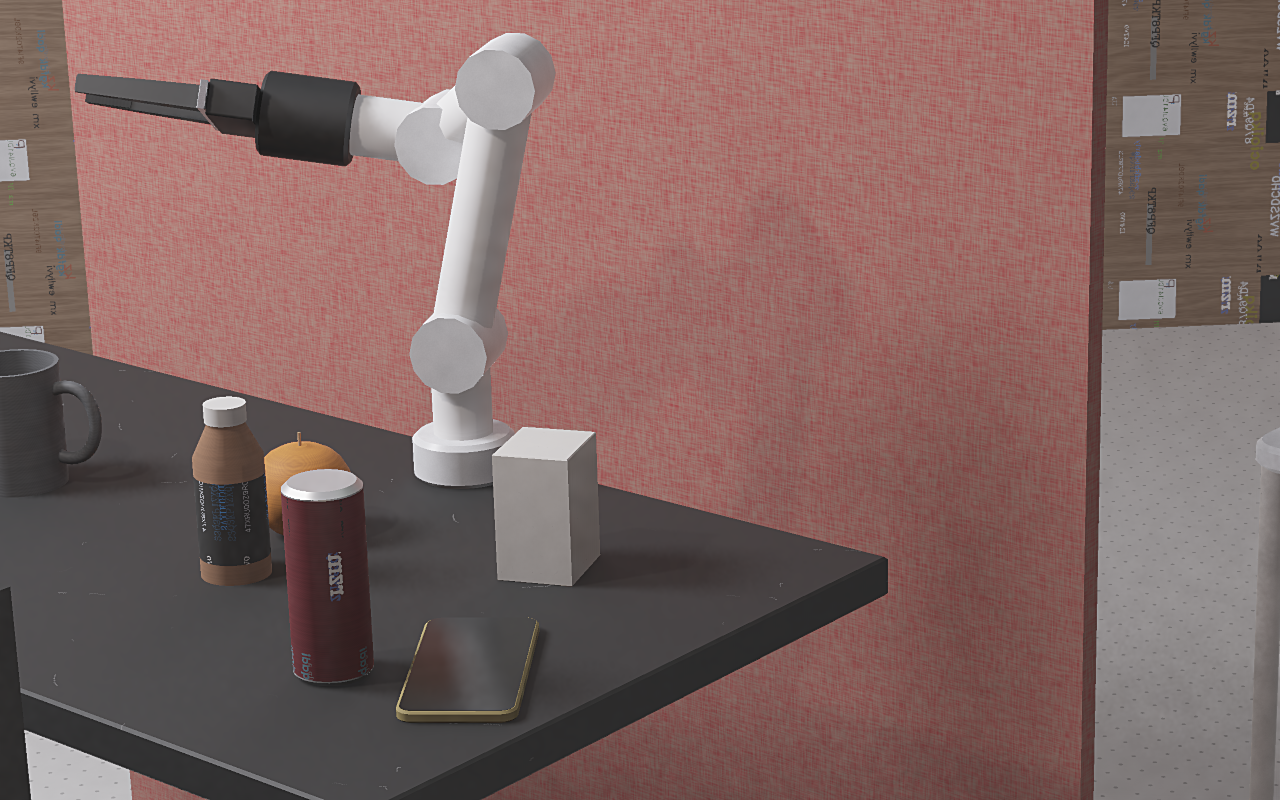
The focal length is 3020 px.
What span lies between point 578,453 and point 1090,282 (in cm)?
44.2

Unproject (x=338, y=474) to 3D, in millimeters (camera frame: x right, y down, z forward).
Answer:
(-195, 48, 1954)

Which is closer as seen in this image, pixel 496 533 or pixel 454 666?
pixel 454 666

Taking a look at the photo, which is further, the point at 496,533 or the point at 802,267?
the point at 802,267

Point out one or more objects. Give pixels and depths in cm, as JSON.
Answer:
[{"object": "bottle", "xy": [231, 497], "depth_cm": 212.2}, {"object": "box", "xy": [546, 506], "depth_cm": 210.7}]

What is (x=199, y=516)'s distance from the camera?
213.8cm

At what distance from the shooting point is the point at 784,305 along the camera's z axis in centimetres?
249.0

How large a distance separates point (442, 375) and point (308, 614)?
1.296 feet

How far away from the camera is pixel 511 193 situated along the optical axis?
2.27m

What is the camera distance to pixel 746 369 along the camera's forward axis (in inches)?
99.79

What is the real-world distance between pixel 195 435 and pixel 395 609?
444mm

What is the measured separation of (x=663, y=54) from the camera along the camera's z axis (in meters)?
2.51

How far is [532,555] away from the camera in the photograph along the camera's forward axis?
83.55 inches

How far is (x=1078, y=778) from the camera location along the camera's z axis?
241.5 cm

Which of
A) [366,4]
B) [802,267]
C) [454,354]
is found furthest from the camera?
[366,4]

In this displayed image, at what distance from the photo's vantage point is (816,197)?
2.44 meters

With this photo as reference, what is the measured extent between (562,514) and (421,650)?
166 mm

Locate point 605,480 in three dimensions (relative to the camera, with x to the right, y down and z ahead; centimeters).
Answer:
(-3.1, 7.1, 267.5)
